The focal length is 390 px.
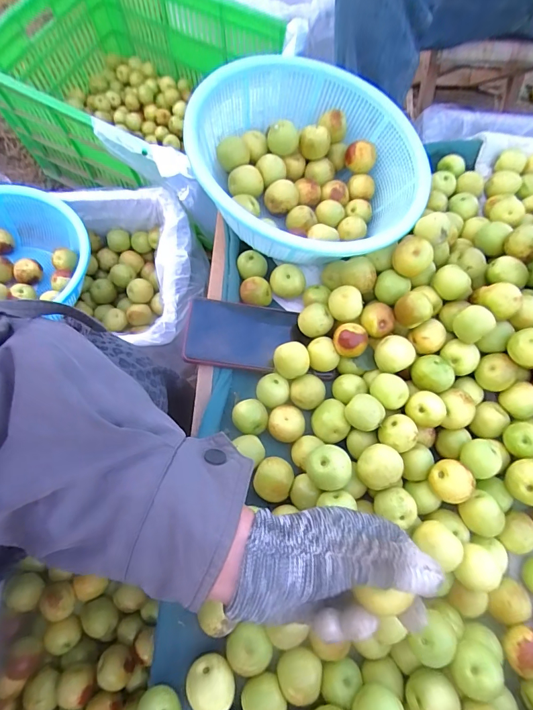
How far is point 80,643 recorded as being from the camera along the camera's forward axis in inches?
17.82

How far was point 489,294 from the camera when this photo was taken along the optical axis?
14.86 inches

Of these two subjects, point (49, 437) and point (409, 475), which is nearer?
point (49, 437)

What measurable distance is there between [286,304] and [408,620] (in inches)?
12.68

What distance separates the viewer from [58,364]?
214mm

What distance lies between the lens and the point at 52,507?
0.206 m

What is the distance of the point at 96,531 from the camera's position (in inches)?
8.24

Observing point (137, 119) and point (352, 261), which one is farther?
point (137, 119)

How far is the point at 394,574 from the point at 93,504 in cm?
16.7

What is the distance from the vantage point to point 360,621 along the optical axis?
0.742ft

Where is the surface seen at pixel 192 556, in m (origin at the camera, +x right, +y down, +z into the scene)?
(-0.039, 0.107, 0.206)

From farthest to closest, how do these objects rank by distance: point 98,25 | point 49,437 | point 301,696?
1. point 98,25
2. point 301,696
3. point 49,437

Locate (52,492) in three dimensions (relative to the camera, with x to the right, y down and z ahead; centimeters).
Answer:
(-11.2, 7.2, 20.3)

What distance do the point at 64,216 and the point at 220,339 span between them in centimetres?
38.9

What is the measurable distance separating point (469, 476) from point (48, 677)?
0.495m

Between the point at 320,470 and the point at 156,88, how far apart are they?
0.955 metres

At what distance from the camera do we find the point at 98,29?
0.869 meters

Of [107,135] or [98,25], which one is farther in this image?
[98,25]

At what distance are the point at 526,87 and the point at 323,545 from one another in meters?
1.424

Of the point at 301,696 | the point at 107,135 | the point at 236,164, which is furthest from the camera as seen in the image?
the point at 107,135

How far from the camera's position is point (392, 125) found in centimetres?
47.5

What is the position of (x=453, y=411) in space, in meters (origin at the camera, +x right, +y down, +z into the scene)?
(0.178, 0.053, 0.370)

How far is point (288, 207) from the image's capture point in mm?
462
